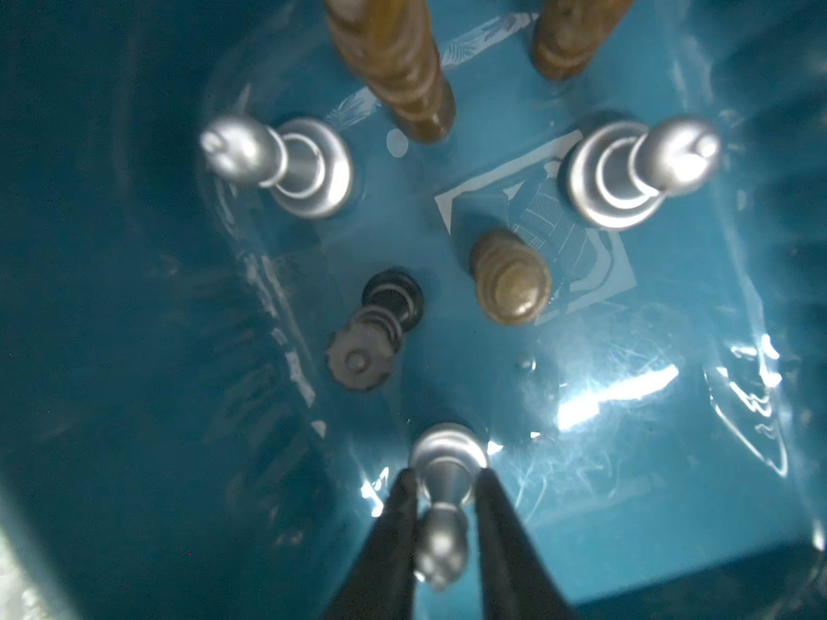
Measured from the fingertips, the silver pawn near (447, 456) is 0.3 inches away.
